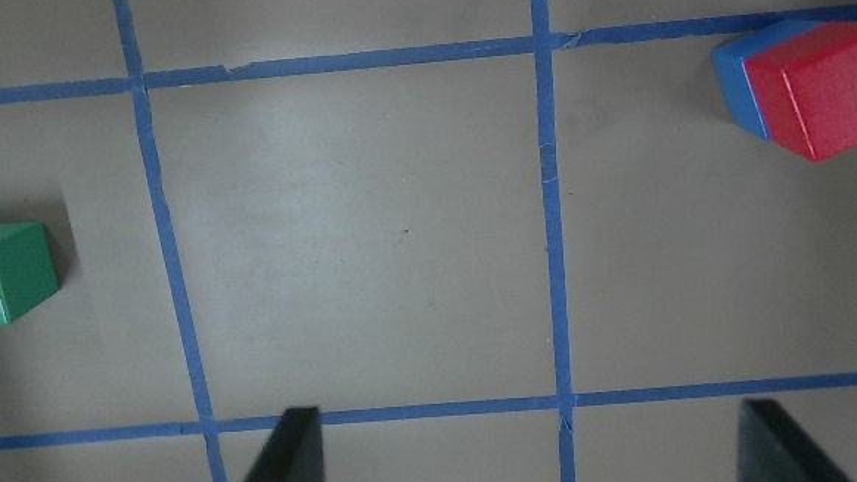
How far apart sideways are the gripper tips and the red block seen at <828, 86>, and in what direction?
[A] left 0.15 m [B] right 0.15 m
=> B
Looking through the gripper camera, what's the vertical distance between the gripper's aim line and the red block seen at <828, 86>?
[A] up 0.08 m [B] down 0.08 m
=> A
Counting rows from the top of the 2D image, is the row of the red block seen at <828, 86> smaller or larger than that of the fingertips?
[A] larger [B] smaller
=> B
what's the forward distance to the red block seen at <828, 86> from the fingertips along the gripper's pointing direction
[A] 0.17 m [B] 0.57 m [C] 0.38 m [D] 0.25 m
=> A
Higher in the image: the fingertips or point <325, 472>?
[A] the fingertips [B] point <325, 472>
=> A
